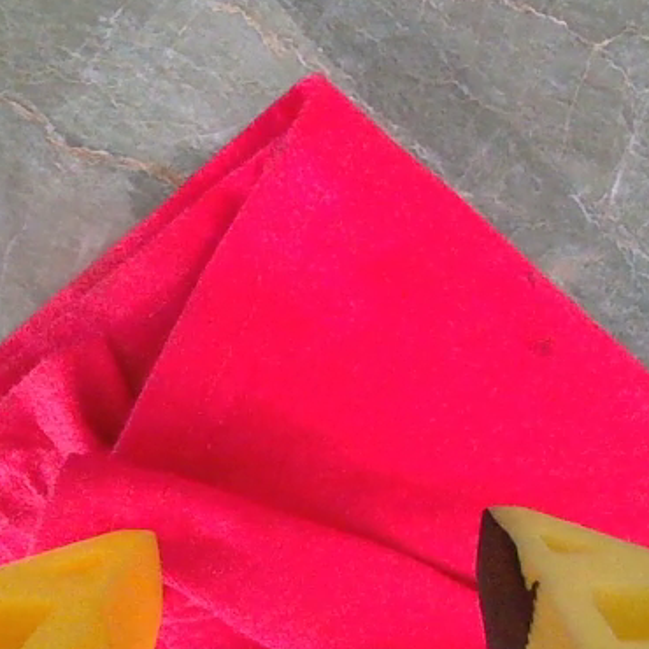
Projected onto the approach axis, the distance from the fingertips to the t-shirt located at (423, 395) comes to 75 millimetres.
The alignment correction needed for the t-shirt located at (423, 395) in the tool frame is 26 millimetres right and 26 millimetres down.
